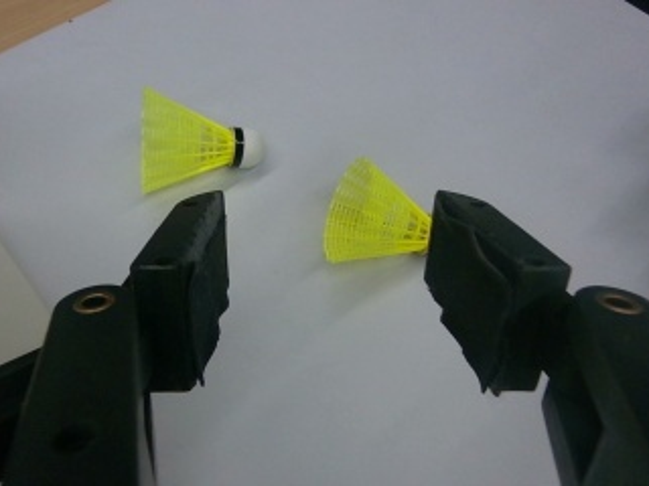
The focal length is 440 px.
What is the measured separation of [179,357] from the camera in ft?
0.26

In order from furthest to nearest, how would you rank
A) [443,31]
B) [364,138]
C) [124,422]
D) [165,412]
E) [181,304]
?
[443,31]
[364,138]
[165,412]
[181,304]
[124,422]

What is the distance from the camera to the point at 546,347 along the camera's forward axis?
82 millimetres

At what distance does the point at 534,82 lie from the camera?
14.41 inches

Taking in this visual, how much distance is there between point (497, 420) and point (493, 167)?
173 millimetres

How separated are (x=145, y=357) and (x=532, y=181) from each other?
12.49 inches

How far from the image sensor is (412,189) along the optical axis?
0.31 metres

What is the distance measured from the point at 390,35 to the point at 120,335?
36.8cm

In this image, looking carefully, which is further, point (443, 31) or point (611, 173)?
point (443, 31)

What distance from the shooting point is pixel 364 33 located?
1.206 feet

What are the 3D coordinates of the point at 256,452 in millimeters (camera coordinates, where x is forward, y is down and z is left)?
(231, 112, 36)

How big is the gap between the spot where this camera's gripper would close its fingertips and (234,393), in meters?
0.17

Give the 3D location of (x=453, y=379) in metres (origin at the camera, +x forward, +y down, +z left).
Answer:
(0.260, 0.080, -0.074)

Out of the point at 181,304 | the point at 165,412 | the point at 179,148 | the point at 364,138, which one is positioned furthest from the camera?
the point at 364,138

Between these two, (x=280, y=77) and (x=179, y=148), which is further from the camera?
(x=280, y=77)

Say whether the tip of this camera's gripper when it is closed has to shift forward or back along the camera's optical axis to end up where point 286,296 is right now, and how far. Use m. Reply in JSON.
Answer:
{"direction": "forward", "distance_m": 0.160}

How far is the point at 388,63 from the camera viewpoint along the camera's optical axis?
0.36 meters

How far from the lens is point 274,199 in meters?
0.29

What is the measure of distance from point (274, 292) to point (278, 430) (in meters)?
0.08

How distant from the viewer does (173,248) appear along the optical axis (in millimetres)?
80

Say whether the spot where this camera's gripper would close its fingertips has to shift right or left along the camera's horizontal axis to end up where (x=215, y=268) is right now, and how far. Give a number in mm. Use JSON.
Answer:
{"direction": "left", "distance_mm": 21}

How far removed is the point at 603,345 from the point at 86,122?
0.33 metres

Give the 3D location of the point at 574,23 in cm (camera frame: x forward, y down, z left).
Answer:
(40.1, -19.5, -22.1)

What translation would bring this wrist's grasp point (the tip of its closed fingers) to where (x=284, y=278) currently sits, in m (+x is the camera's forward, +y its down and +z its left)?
(0.165, 0.027, 0.023)

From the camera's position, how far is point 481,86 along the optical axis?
35.8cm

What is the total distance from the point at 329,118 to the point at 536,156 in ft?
0.51

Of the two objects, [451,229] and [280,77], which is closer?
[451,229]
